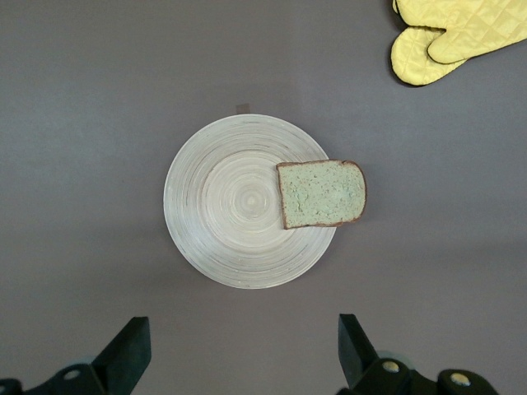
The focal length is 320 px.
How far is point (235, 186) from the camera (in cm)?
57.3
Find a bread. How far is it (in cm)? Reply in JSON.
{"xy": [323, 192], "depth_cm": 52.5}
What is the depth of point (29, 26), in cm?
54.9
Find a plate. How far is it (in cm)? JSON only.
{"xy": [222, 193], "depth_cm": 57.4}
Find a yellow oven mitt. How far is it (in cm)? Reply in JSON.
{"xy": [478, 26], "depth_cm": 52.0}
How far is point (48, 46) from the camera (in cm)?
55.3
